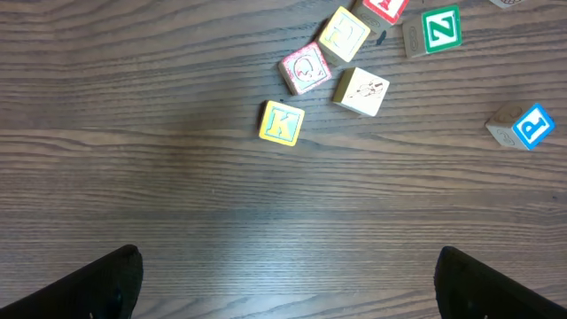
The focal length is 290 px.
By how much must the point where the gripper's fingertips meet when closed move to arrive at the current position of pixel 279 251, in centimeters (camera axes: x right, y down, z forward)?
(-0.4, 5.4, 18.2)

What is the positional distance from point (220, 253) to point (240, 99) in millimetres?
144

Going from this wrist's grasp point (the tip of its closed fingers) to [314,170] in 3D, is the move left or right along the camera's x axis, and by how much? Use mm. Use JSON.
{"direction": "right", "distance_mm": 28}

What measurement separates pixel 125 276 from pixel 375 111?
20.0 centimetres

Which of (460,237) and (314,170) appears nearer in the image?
(314,170)

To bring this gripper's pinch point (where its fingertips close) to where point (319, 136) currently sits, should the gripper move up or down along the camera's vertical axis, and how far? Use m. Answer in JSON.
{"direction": "up", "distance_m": 0.054}

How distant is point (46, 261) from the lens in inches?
10.06

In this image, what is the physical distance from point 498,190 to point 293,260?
218 millimetres

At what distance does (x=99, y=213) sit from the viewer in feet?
0.826

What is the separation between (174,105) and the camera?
0.787 ft

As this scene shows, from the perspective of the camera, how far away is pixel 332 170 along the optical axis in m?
0.266

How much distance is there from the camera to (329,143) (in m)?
0.261

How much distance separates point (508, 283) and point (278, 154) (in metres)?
0.201

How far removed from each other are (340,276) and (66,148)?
0.276 meters

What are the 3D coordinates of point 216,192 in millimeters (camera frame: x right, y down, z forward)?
(-61, 29, 259)

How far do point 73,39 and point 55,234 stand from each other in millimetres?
167

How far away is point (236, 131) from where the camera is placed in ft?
0.819

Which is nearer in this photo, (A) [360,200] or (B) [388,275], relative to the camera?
(A) [360,200]

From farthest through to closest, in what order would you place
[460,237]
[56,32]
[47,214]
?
[460,237] → [47,214] → [56,32]

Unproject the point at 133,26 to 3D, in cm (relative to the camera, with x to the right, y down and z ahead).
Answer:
(-11.9, -10.6, 22.5)

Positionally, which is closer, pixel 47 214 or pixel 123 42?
pixel 123 42

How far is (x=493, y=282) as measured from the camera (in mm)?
70

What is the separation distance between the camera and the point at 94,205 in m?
0.250

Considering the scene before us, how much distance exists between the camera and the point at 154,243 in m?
0.263

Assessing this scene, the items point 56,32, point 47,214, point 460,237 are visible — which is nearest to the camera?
point 56,32

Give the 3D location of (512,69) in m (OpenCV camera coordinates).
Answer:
(0.211, -0.084, 0.263)

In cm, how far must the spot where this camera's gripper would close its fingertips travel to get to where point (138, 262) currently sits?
4.7
